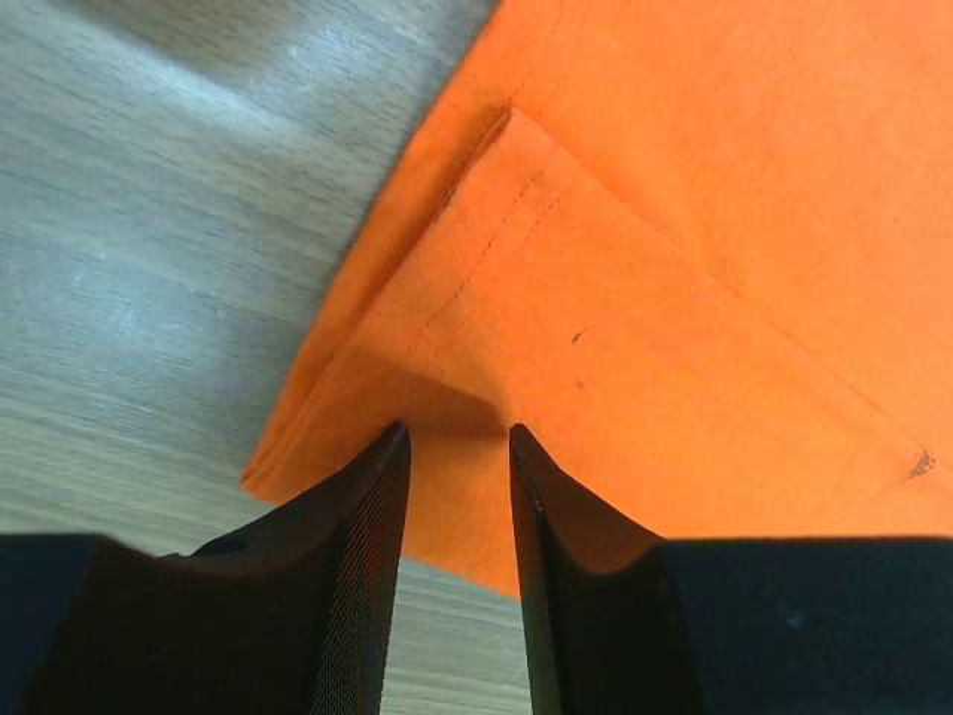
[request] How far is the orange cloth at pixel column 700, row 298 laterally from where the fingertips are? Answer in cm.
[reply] right 6.6 centimeters
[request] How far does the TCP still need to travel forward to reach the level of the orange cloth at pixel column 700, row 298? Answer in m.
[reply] 0.034 meters
